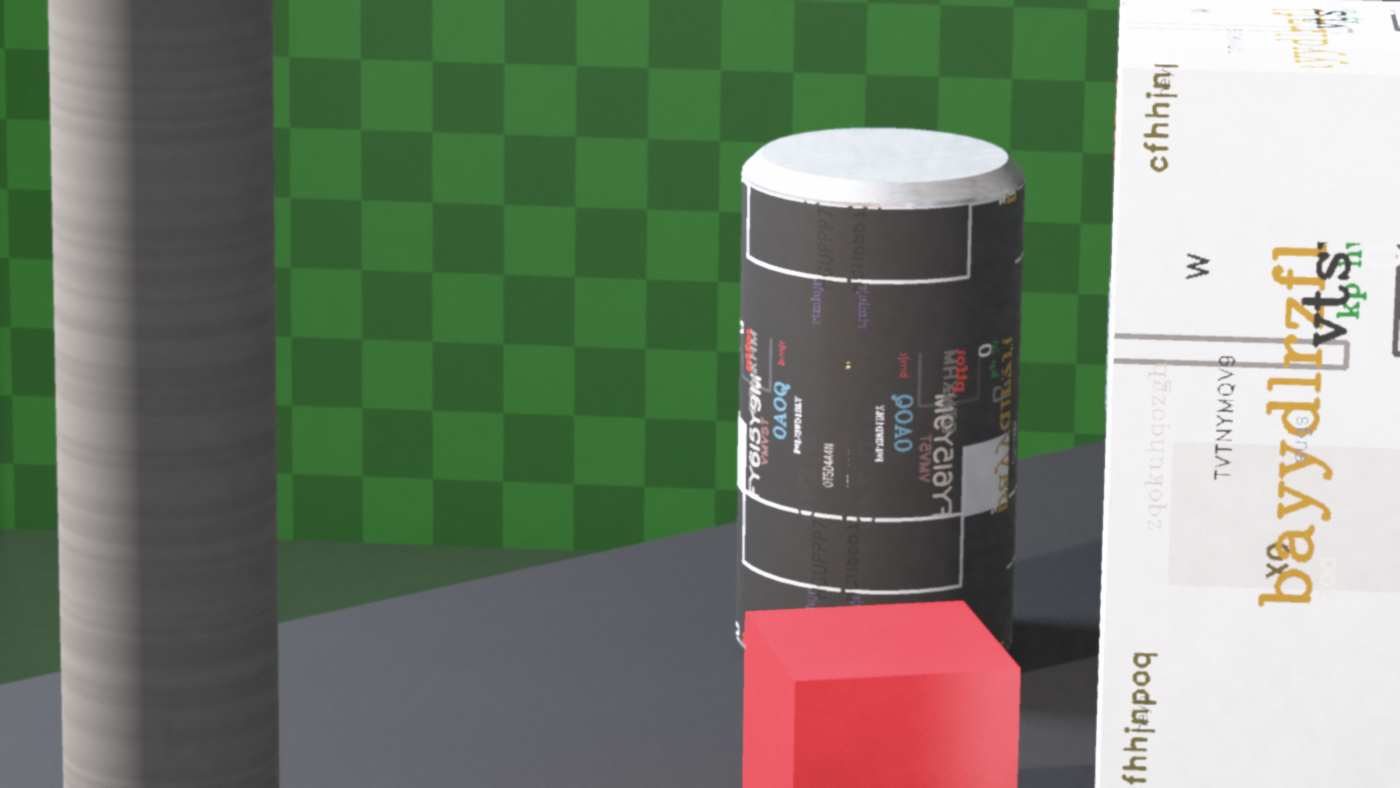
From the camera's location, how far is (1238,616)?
108.1 cm

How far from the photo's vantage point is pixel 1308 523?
3.528 feet

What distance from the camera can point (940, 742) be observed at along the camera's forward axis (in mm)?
1145

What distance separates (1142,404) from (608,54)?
3.436m

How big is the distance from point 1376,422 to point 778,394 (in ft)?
0.766

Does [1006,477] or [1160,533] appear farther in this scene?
[1006,477]

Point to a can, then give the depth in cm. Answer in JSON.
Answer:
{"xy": [879, 373], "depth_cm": 126.1}

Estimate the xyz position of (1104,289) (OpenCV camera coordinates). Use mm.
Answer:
(333, -86, 4505)

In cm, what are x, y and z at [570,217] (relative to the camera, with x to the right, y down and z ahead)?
(-10.7, -14.6, 453.0)

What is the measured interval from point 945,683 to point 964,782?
0.074 ft

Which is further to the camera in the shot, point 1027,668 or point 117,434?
point 1027,668

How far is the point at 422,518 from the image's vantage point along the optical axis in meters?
4.609

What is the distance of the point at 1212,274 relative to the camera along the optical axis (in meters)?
1.064

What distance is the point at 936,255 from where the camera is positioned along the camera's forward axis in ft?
4.119

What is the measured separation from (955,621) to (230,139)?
64.4cm

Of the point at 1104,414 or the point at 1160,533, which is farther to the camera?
the point at 1104,414

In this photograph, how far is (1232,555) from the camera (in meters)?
1.078

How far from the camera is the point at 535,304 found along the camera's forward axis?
4.552m
